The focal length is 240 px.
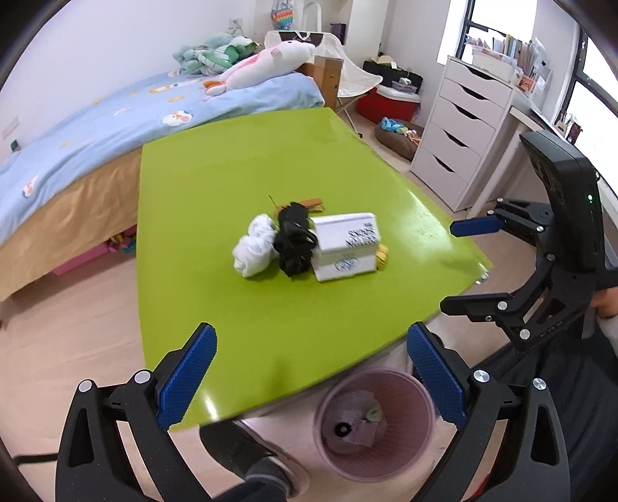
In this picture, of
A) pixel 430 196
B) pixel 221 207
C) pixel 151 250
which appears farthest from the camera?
pixel 430 196

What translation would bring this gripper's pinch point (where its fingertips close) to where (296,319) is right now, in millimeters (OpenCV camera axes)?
(-14, 19, 89)

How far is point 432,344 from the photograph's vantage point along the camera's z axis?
8.6 cm

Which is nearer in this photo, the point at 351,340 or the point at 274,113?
the point at 351,340

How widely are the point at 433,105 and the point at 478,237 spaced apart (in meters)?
0.650

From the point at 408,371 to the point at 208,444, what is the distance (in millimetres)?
522

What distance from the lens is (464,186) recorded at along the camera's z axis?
881 mm

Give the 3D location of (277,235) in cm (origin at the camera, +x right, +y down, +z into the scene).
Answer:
(-3.2, -2.4, 21.8)

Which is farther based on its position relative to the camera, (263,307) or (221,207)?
(221,207)

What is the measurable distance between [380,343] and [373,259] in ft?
0.291

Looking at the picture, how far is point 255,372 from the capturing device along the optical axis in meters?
0.186

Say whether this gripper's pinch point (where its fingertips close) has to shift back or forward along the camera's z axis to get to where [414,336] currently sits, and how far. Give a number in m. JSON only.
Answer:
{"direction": "back", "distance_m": 0.030}

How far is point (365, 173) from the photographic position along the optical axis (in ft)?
1.262

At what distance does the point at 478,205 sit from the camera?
0.883 meters

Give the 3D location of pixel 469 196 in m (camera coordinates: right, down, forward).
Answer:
(0.742, -0.308, 0.913)

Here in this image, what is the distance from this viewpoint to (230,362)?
0.617 feet

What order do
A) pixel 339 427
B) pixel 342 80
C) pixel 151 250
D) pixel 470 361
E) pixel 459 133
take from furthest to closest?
1. pixel 342 80
2. pixel 459 133
3. pixel 470 361
4. pixel 339 427
5. pixel 151 250

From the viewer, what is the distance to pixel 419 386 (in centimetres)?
34.1

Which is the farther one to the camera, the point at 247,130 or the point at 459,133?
the point at 459,133

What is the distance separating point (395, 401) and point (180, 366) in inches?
19.10

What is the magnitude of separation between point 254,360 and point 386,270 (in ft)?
0.563

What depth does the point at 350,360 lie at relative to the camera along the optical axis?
200 millimetres

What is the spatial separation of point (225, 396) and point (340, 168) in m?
0.369

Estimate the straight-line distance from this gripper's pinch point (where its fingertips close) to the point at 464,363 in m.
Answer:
0.083

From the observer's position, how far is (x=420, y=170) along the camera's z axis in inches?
42.39

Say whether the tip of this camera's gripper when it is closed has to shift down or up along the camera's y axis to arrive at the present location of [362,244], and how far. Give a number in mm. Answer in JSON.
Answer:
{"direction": "up", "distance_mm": 51}

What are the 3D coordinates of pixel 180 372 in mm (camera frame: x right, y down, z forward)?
(-49, 42, 72)
